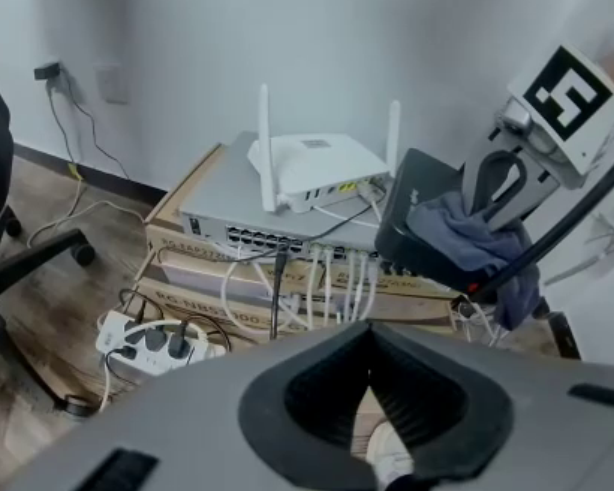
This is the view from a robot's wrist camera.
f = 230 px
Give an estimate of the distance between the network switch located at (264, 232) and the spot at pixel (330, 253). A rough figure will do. 8 centimeters.
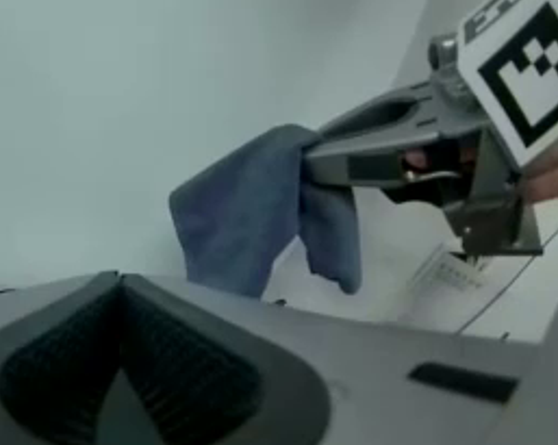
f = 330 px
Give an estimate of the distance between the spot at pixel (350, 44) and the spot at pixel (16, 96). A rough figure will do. 46 centimeters.
